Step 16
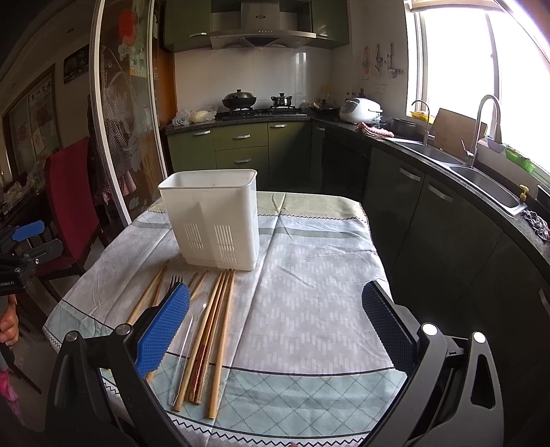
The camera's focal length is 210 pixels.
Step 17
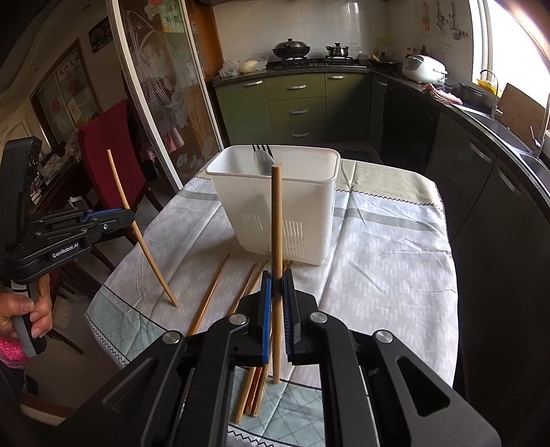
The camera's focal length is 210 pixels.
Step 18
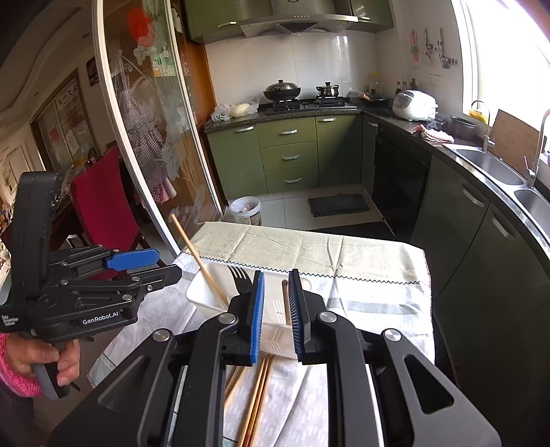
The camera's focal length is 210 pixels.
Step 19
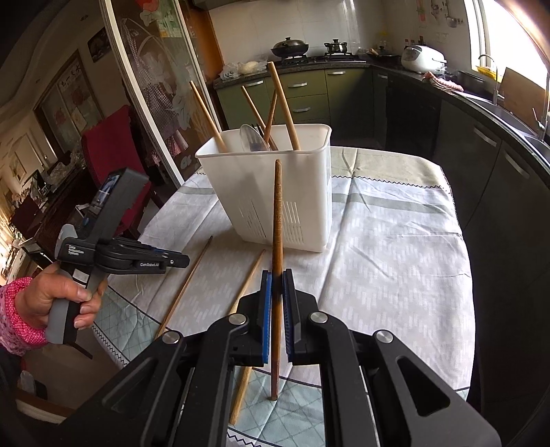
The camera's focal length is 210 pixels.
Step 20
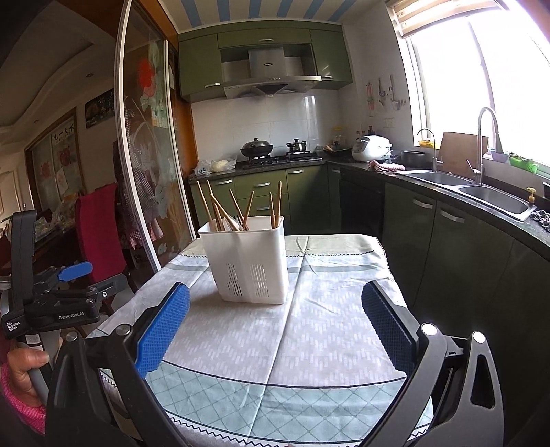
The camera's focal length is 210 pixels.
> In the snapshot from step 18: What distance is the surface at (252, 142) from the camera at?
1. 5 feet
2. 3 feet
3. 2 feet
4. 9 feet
1
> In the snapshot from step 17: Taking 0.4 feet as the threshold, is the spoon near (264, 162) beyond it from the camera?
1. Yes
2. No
1
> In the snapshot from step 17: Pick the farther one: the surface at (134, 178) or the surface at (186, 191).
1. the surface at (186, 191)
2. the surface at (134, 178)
2
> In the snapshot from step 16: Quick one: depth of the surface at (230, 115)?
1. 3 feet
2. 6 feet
2
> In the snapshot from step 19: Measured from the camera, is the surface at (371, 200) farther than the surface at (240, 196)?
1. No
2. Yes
2
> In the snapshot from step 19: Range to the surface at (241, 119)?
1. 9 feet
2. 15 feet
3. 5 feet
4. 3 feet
3
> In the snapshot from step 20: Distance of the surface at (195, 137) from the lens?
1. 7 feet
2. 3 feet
1
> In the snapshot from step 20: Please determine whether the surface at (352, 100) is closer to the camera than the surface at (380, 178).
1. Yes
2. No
2
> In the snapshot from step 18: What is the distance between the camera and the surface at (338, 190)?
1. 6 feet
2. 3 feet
1
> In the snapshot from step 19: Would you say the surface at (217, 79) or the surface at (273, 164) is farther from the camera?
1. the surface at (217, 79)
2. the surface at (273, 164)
1
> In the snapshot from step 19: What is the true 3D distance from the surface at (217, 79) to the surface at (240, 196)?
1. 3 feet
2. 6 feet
2
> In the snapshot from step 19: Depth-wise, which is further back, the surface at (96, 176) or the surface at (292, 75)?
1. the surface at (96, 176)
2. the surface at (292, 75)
2
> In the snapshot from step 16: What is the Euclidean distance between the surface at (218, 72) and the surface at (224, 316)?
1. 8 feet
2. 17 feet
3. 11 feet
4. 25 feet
1
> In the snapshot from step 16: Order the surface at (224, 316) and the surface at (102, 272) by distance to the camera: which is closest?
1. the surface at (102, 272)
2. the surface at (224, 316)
2
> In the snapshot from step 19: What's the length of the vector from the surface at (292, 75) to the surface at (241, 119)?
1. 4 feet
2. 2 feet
2
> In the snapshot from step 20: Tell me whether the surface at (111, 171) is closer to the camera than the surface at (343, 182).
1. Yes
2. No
2
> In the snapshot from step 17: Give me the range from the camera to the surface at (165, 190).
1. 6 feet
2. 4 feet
1
